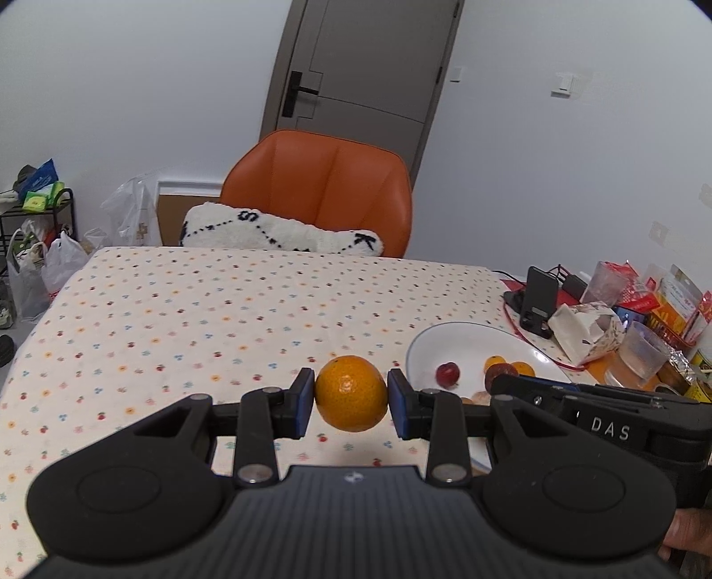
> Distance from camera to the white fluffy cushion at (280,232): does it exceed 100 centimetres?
nope
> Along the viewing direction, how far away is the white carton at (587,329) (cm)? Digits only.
39
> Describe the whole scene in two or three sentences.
A black gripper holds a round orange fruit above a table covered with a pale cloth dotted with small colourful spots. To the right are a white plate with more round fruit, a dark upright device and a clutter of cups and packets. Behind the table are an orange-brown chair with a white fluffy item with black markings in front of it, and a grey door in a pale wall.
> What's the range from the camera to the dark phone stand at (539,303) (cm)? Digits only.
48
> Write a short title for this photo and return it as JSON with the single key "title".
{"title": "Gripper Holding an Orange Fruit Over a Dotted Tablecloth"}
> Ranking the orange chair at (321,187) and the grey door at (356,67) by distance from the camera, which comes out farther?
grey door
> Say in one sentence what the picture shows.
A black two-fingered gripper grasps an orange fruit over a spotted tablecloth, with a plate of fruit to the right and an orange-brown chair and grey door behind.
